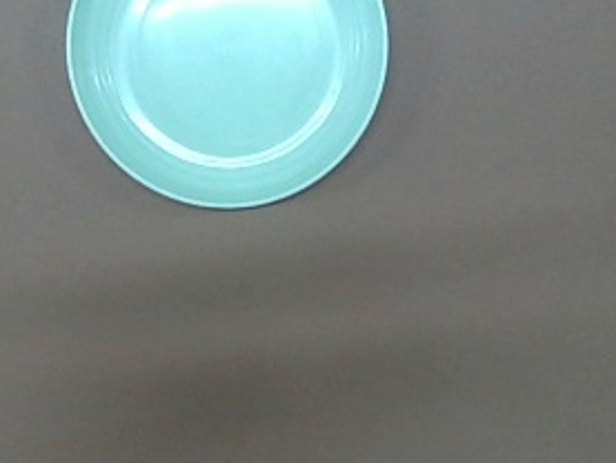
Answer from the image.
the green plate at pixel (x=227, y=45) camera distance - 538 mm
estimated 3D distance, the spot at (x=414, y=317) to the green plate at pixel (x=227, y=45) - 216 mm
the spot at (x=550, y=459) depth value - 607 mm
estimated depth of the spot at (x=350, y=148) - 536 mm
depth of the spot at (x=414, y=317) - 583 mm
